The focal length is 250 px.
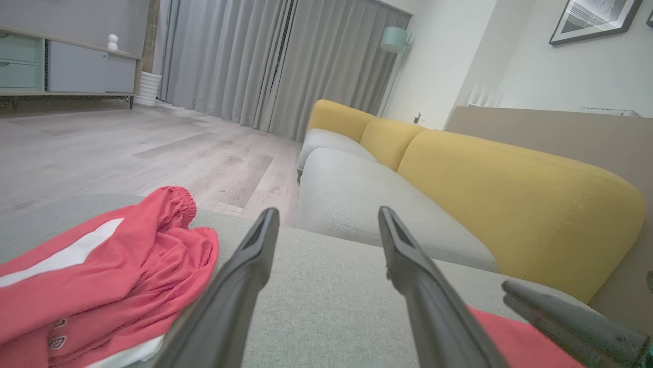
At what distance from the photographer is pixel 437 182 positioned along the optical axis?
1219mm

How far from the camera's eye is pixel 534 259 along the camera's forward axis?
69.1 cm

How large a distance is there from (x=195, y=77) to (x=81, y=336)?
376.0cm

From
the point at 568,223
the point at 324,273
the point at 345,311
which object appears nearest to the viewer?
the point at 345,311

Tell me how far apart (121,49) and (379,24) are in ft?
9.753

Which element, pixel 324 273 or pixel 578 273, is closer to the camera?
pixel 324 273

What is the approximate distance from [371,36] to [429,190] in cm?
288.6

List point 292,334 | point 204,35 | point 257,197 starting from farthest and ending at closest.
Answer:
point 204,35
point 257,197
point 292,334

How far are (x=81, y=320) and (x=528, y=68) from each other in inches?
88.06

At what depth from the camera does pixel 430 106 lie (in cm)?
214.1

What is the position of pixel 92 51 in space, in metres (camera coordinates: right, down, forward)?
(-1.694, -1.041, 1.697)

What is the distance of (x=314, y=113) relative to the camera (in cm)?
281.1

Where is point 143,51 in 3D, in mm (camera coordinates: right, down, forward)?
(-1919, -1511, 2520)

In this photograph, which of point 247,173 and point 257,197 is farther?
point 247,173

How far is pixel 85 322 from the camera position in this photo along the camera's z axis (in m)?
0.159

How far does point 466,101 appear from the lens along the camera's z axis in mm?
1791

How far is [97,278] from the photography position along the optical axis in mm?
185

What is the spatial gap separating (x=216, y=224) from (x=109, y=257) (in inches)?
6.14

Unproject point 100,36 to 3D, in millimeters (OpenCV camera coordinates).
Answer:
(-2026, -1422, 2101)

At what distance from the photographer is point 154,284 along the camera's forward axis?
8.03 inches

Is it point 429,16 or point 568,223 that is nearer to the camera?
point 568,223

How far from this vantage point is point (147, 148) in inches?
61.22

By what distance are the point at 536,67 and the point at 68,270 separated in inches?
86.36
